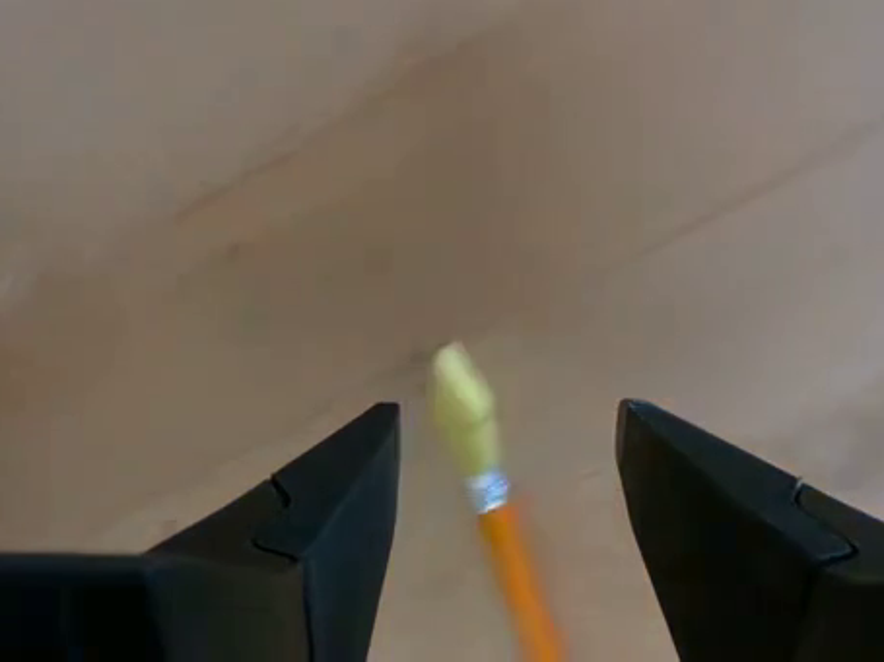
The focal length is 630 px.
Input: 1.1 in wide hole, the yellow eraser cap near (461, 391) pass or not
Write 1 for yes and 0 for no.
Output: 1
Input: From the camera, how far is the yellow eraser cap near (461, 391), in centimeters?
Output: ~13.4 cm.
